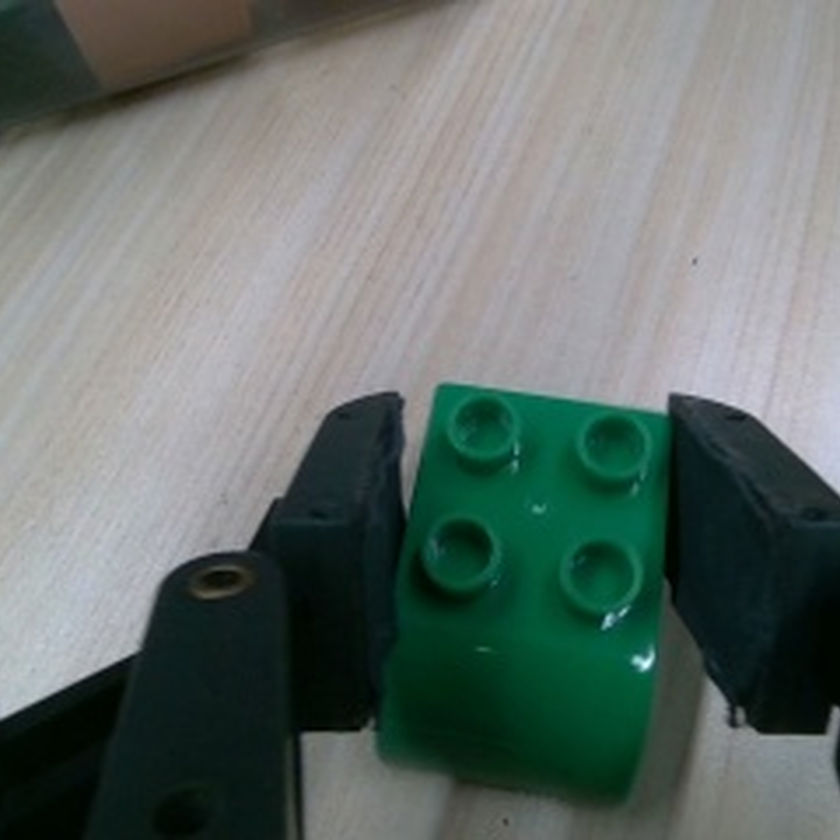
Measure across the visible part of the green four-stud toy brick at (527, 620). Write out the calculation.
Physical span ≈ 4.4 cm
Edge pixels: (504, 785), (560, 401)
Span in the image = √((560 - 504)² + (785 - 401)²) = 388 px
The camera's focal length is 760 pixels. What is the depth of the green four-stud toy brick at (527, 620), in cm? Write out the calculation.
Depth = focal length × physical span / span in the image = 760 × 4.4 / 388 = 8.6 cm
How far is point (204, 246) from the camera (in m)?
0.139
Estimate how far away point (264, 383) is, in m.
0.127
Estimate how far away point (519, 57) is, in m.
0.158
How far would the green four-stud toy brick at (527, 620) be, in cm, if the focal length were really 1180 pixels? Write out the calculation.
Depth = focal length × physical span / span in the image = 1180 × 4.4 / 388 = 13.4 cm
